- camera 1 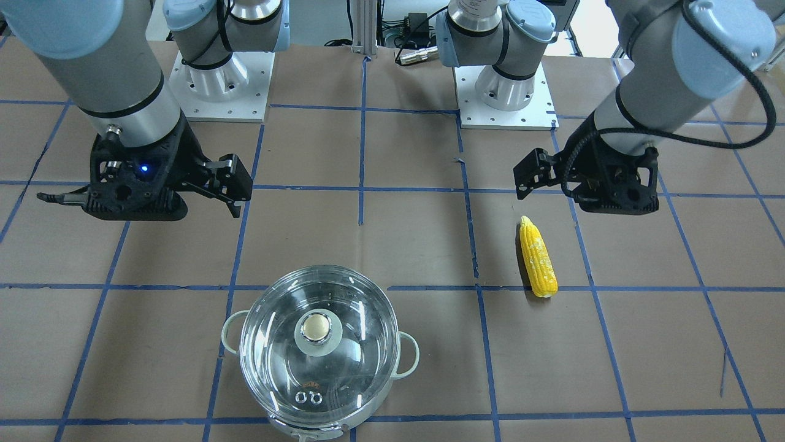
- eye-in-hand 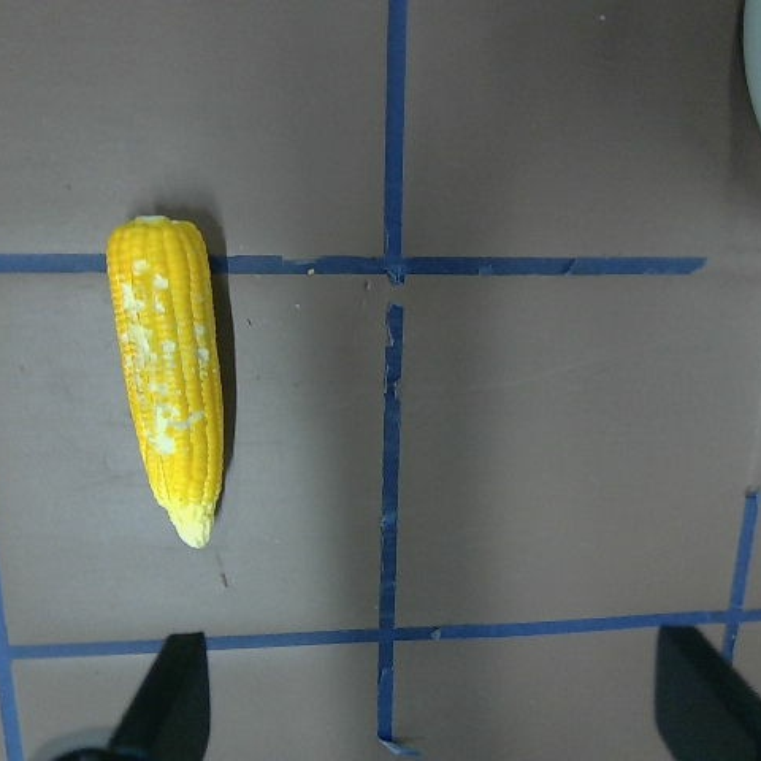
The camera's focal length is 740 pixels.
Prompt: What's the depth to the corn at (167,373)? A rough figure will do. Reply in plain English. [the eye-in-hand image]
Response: Measured from the camera, the corn at (167,373) is 37 centimeters away.

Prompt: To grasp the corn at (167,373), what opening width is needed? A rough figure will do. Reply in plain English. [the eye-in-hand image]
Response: For the corn at (167,373), the width is 5 centimeters.

